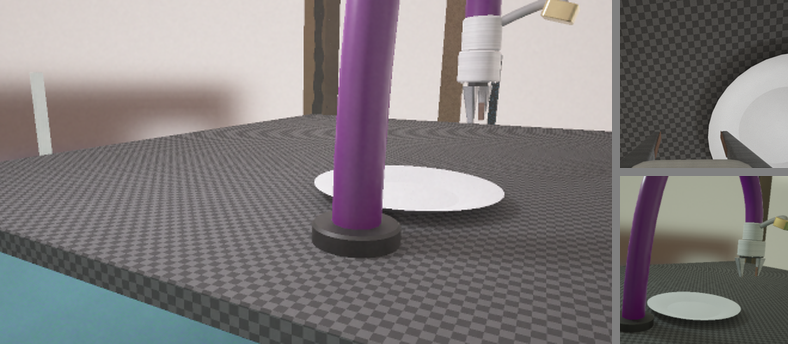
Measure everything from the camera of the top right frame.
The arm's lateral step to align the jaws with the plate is 15.5 centimetres right.
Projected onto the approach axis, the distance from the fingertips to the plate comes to 9.3 centimetres.
